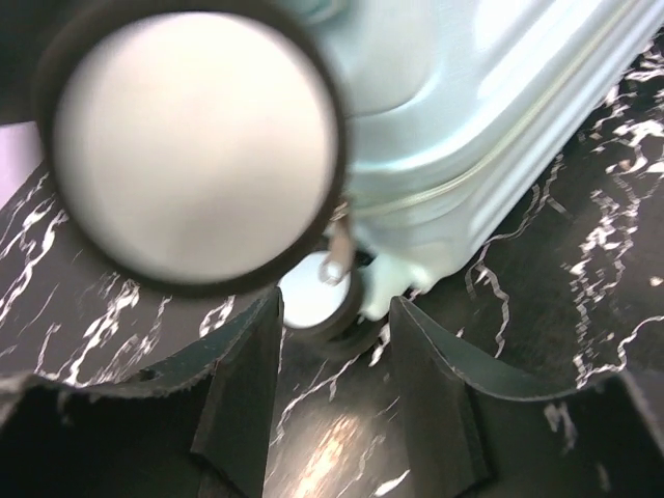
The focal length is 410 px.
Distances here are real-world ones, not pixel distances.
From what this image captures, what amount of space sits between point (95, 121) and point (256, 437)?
0.09 metres

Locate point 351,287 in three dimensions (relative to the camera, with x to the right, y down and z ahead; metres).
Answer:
(0.008, 0.018, 0.213)

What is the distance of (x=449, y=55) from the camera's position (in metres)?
0.11

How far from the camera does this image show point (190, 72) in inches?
2.85

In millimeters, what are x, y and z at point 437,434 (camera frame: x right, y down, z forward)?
(20, 35, 79)

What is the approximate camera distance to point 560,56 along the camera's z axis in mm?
158

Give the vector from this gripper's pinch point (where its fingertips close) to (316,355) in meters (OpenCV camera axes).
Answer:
(-0.010, 0.045, 0.109)

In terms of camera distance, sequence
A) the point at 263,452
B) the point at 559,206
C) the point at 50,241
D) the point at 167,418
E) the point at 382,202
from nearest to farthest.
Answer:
the point at 167,418
the point at 263,452
the point at 382,202
the point at 559,206
the point at 50,241

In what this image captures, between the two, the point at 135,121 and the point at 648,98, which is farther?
the point at 648,98

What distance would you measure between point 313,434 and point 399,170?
17.2cm

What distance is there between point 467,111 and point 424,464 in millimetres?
104

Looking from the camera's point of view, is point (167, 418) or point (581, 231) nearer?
point (167, 418)

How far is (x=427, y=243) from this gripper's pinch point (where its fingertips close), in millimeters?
69

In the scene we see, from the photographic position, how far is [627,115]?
26.1 cm

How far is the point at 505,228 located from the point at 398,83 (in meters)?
0.18

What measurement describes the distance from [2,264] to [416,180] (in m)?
0.44

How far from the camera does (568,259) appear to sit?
23.5 centimetres

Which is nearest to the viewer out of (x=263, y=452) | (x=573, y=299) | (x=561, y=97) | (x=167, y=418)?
(x=167, y=418)

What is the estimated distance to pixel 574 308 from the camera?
0.733ft

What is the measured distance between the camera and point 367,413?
234 mm

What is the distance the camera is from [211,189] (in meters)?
0.08

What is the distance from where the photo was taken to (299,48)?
0.08m

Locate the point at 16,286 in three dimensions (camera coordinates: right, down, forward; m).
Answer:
(-0.302, 0.031, 0.378)

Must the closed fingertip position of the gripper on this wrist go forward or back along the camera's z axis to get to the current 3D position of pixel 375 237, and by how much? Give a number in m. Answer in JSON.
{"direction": "forward", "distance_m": 0.050}

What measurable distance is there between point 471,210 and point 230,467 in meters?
0.15

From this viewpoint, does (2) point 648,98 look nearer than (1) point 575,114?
No

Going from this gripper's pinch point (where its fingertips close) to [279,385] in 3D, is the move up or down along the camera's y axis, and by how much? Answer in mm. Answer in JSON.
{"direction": "down", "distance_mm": 64}
